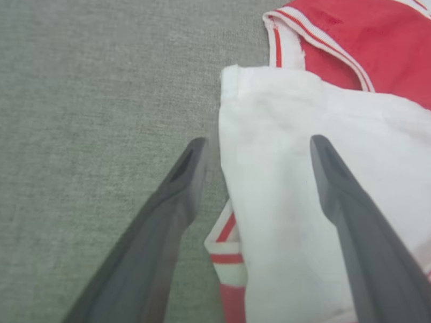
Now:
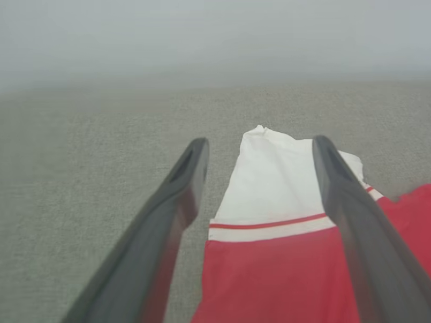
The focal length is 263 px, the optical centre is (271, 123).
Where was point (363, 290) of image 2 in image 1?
on the gripper
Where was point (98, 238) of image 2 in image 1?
[137, 8]
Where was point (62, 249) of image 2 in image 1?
[87, 7]
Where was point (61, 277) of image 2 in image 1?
[84, 34]
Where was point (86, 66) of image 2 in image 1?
out of view
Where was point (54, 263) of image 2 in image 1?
[75, 18]
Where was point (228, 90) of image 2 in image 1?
out of view
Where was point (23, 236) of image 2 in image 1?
out of view
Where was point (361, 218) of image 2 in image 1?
on the gripper
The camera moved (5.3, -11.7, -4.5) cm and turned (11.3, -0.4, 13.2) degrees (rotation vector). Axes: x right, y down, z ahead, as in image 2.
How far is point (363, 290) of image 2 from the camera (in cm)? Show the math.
In image 1: it moves with the camera, so can't triangulate
Depth by eye ≈ 5.9 cm
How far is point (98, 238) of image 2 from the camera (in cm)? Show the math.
In image 1: (137, 8)
Lens distortion: small
Corrected for the turn = (137, 8) rotated by (-11.3, 0.4, -13.2) degrees = (130, 96)
Disparity in y = 96 - 238 = -142 px
Pixels from centre = 96 - 123 = -27 px
Depth = (focal length × move down - pixels from centre × move ahead) / disparity = (263 × (-11.7) - (-27) × (-4.5)) / (-142) = (-3077.1 - 121.5) / (-142) = -3198.6 / (-142) = 22.5 cm
